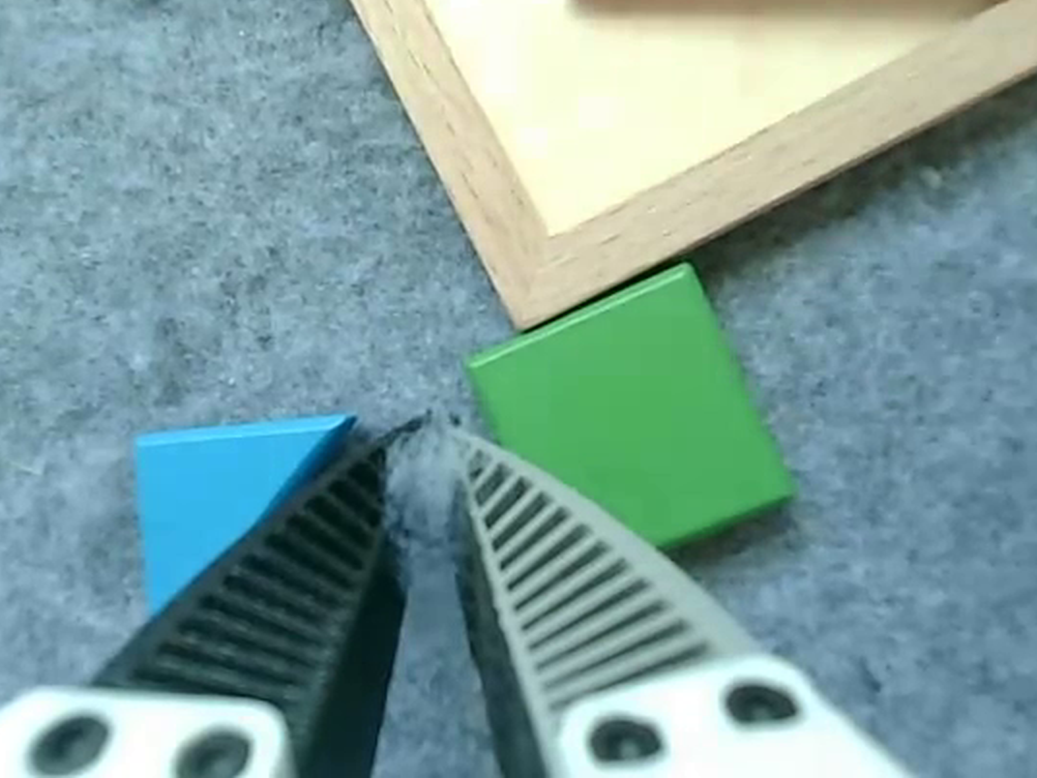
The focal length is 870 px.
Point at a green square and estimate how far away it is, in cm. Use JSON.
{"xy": [622, 395], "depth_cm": 12.0}
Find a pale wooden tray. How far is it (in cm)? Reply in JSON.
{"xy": [604, 128], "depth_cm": 12.7}
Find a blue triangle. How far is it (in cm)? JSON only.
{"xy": [207, 482], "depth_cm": 13.0}
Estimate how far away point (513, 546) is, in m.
0.10
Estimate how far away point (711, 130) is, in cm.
12.4
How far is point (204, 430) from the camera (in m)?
0.13
